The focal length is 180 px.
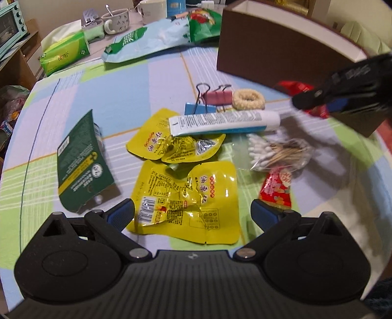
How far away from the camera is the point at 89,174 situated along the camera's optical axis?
171mm

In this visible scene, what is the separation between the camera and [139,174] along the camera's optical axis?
0.626ft

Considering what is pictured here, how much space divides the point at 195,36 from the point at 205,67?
0.309 ft

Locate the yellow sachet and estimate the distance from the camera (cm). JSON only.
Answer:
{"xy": [189, 201], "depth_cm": 16.5}

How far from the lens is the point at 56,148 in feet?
0.72

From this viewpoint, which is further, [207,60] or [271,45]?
[207,60]

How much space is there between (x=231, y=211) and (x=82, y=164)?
166 millimetres

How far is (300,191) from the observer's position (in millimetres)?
190

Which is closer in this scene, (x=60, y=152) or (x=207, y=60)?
(x=60, y=152)

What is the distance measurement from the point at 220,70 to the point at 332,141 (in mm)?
228

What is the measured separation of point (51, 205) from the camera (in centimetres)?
17.6

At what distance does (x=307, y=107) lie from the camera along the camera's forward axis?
0.16 metres

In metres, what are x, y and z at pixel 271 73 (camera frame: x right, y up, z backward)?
(0.130, 0.136, -0.259)

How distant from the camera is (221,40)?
0.814ft

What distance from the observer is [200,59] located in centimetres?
32.3

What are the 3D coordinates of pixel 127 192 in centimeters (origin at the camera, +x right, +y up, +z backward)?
(-7.2, -3.9, -19.0)

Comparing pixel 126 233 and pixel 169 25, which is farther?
pixel 169 25

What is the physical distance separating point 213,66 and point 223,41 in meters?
0.07
